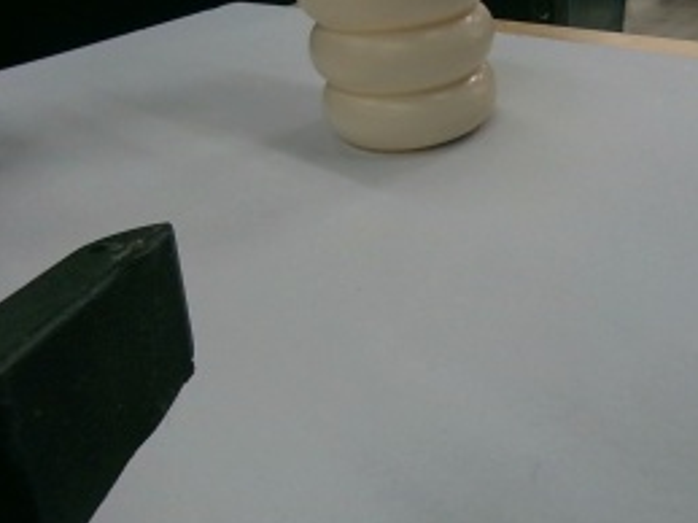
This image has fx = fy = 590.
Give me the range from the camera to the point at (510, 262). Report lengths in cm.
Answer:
22.7 cm
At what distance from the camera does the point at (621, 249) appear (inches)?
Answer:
8.7 in
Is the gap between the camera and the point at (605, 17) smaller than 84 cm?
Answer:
nope
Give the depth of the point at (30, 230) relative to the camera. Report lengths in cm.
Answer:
32.1 cm
